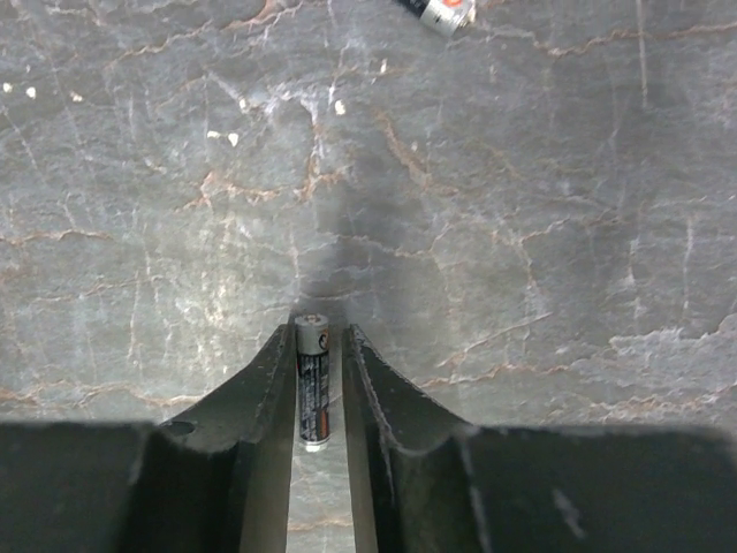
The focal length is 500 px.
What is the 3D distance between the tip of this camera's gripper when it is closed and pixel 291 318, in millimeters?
10

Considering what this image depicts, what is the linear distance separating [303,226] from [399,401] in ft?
0.233

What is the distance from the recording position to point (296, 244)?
0.147 meters

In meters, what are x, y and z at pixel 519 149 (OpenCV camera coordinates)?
(0.041, -0.035, 0.142)

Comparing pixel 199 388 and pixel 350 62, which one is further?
pixel 199 388

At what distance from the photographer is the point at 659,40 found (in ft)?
0.447

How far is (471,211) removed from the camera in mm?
145

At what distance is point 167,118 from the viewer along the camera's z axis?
0.138 m

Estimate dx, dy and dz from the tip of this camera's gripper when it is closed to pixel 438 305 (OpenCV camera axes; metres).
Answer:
(0.035, -0.008, 0.003)

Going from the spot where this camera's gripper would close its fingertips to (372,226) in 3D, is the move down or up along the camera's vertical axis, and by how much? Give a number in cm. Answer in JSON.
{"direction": "up", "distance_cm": 3.2}

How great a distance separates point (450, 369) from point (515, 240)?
0.142ft

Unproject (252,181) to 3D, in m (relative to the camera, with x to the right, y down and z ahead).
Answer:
(-0.034, -0.028, 0.142)

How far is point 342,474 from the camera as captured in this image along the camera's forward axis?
164 mm

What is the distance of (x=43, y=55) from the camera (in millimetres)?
133

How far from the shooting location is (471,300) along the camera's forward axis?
15.1 centimetres

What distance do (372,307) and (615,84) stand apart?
8.9 centimetres

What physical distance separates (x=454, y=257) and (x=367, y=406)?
0.071m

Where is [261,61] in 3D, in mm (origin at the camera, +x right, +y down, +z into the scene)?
(-29, -59, 135)

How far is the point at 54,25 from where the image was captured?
131 mm

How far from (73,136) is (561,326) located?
15.5 centimetres

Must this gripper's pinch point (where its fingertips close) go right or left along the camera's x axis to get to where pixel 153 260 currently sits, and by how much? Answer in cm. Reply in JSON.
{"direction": "left", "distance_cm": 5.1}

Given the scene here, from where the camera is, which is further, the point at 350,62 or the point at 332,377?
the point at 332,377

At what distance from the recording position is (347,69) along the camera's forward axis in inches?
5.35

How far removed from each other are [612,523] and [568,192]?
0.413 feet
